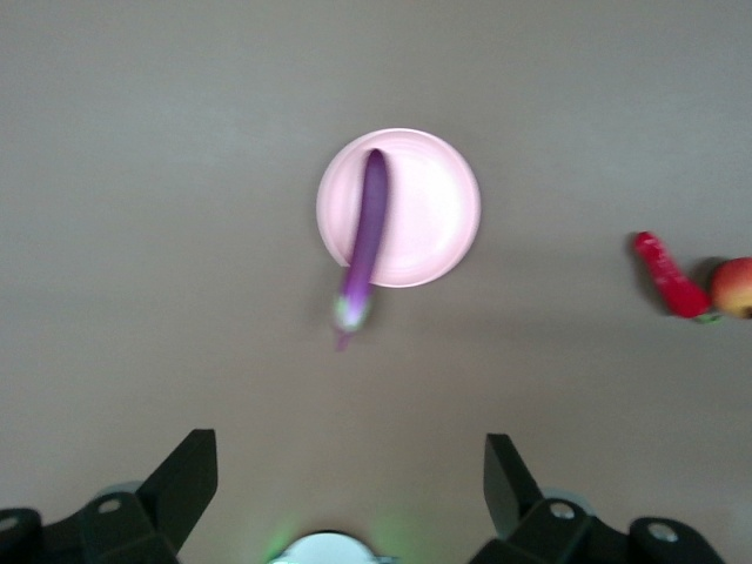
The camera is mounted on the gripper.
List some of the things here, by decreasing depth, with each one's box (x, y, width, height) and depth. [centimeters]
- pink plate: [317, 128, 164, 160]; 59.0 cm
- red chili pepper: [633, 231, 86, 92]; 57.9 cm
- purple eggplant: [334, 149, 55, 201]; 54.6 cm

